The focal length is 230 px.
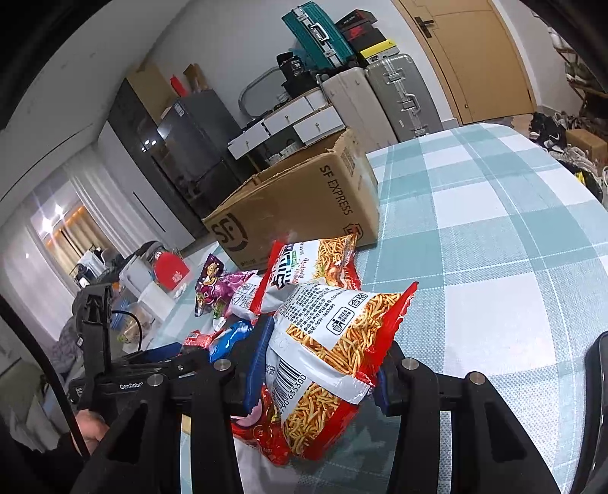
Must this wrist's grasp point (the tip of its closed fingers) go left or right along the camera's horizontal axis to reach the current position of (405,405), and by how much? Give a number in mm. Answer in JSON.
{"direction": "right", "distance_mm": 28}

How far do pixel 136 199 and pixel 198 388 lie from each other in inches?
163.15

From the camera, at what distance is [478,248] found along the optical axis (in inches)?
6.80

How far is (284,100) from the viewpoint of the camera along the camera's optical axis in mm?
1774

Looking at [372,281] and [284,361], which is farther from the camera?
[372,281]

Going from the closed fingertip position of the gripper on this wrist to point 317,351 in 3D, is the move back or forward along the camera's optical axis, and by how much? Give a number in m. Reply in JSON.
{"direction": "back", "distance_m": 0.044}

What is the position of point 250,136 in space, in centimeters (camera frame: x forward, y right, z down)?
(185.4, -58.6, -114.9)

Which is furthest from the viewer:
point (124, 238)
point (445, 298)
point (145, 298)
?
point (124, 238)

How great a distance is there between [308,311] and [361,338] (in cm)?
2.7

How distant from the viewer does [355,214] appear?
0.230 metres

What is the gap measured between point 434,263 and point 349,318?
0.467ft

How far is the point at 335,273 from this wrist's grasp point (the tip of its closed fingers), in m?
0.074

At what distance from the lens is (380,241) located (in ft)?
0.834

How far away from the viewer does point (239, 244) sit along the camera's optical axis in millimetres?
312

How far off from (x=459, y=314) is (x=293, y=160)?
354 mm

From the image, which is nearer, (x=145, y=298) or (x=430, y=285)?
(x=430, y=285)

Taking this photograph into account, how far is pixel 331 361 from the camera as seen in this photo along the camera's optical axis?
0.266 feet

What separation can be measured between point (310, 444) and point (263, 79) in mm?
2625

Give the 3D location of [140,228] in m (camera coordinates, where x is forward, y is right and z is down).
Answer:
(3.064, -2.906, -0.577)

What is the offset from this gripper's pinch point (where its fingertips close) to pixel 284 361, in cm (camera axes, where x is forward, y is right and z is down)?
(-3.9, -1.3, 0.4)

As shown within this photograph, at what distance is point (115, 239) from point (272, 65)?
342.7cm

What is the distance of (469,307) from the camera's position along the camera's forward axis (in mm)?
142

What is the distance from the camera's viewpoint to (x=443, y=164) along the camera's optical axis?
12.26 inches

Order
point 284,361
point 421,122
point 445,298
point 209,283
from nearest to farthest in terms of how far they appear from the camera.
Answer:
1. point 284,361
2. point 445,298
3. point 209,283
4. point 421,122

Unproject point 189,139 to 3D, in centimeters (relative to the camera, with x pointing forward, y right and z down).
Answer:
(199.0, -134.9, -133.0)

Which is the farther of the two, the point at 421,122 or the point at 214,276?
the point at 421,122

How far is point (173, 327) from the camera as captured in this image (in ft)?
1.275
